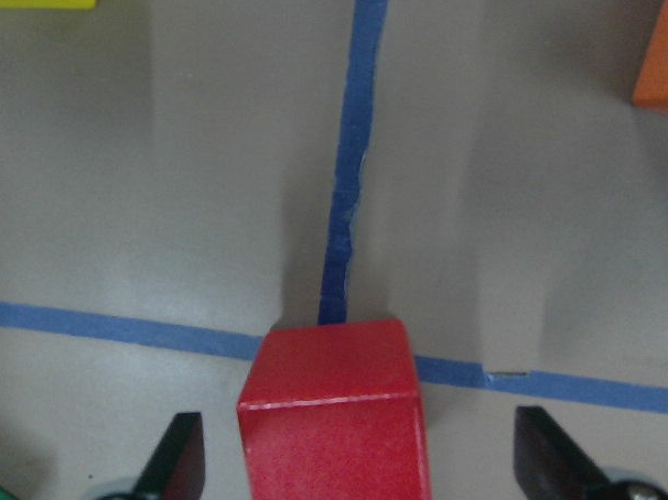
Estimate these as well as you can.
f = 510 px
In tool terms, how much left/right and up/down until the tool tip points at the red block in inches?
0.3 in to the left; 0.6 in up
